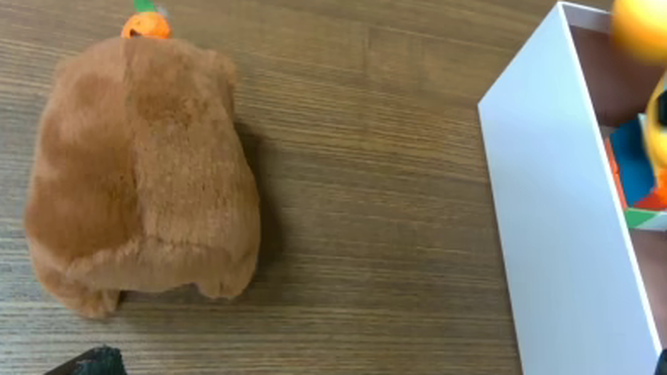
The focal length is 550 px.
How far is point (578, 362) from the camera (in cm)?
22.5
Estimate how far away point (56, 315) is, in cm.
21.7
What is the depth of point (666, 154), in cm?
24.4
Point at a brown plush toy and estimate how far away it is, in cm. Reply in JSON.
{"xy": [144, 196], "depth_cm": 17.4}
